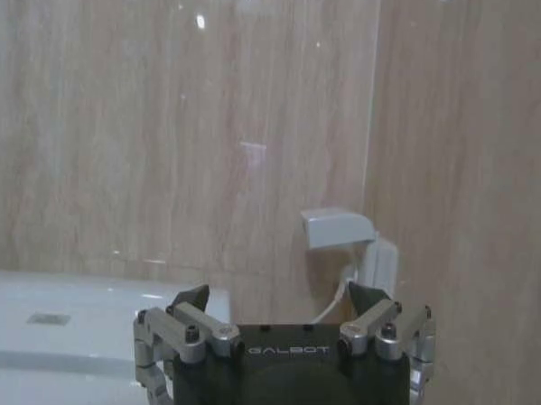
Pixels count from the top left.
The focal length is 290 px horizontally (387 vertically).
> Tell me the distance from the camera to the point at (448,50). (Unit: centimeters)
39.3
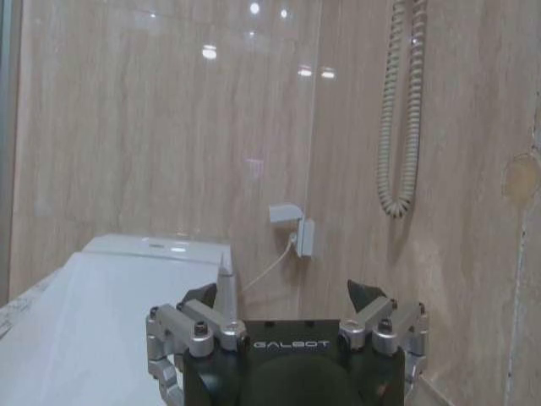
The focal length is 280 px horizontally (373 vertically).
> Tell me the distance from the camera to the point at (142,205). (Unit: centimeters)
98.6
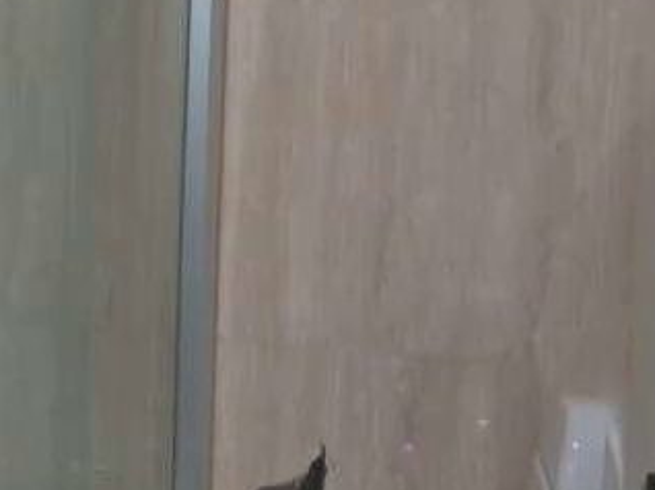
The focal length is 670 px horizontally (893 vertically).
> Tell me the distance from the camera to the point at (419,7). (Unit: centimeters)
75.4
